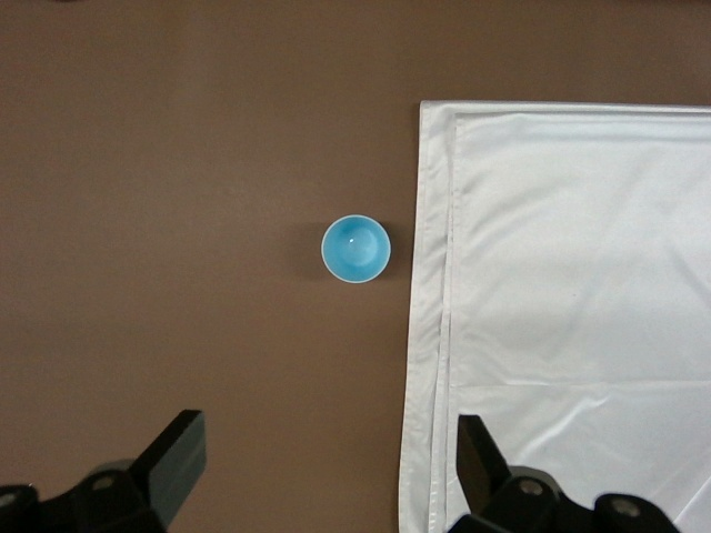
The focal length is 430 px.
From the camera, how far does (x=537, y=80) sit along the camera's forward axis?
1.769ft

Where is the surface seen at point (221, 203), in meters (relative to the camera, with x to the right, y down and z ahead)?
(-0.180, -0.088, 0.562)

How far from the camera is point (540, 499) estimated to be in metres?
0.100

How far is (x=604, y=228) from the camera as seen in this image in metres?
0.551

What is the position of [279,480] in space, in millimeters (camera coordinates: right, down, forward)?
(-110, 289, 592)

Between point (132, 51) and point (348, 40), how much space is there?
27.7 cm

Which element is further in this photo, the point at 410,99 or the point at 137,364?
the point at 137,364

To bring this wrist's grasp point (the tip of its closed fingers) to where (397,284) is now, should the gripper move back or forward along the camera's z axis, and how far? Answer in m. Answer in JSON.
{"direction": "forward", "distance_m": 0.402}

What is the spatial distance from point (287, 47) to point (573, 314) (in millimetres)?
506

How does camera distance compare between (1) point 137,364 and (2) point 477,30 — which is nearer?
(2) point 477,30

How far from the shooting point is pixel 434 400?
57.5cm

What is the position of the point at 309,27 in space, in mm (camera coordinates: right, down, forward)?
(-63, -309, 541)

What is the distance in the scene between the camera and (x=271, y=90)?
1.800ft

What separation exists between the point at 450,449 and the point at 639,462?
0.842 feet

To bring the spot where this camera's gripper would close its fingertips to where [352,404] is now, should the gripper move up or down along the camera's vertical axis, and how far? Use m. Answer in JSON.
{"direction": "down", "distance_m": 0.118}

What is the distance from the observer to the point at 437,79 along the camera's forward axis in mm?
542

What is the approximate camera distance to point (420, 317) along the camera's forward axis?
1.859 feet

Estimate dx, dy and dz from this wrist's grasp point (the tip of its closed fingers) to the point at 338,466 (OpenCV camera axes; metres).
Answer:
(-0.018, 0.206, 0.425)

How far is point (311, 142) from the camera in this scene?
1.815ft

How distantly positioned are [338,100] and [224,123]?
14.9 centimetres

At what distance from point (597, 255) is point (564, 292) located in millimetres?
62

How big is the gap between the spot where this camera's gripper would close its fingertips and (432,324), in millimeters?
417

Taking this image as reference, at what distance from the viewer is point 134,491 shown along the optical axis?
0.335ft

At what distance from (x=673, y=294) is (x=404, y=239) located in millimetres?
359
